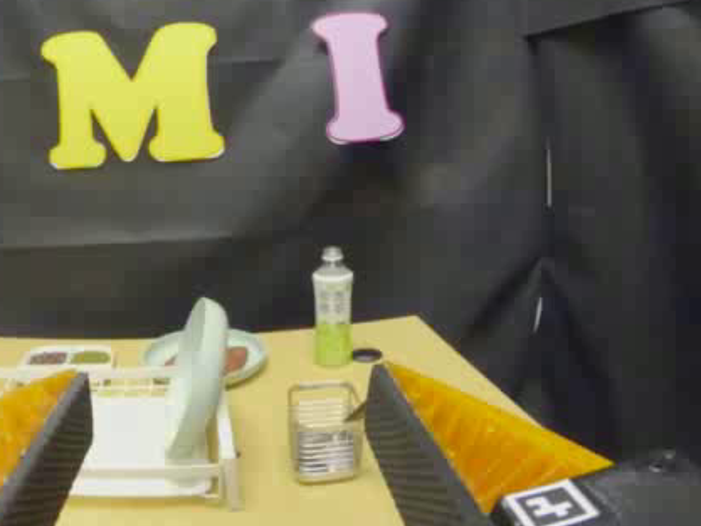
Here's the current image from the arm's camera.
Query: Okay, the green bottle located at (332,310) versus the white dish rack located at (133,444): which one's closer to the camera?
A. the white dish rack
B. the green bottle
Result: A. the white dish rack
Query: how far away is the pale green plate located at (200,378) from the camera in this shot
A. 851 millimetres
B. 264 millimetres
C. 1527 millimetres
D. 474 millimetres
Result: D. 474 millimetres
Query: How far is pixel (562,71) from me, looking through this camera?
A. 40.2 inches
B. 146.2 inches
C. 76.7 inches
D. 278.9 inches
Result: A. 40.2 inches
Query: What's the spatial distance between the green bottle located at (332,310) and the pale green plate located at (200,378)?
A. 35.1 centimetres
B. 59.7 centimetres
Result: A. 35.1 centimetres
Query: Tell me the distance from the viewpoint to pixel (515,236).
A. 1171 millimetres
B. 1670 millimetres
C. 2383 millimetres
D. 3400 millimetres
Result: A. 1171 millimetres
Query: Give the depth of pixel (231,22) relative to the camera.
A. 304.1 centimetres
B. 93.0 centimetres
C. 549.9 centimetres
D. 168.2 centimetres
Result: B. 93.0 centimetres
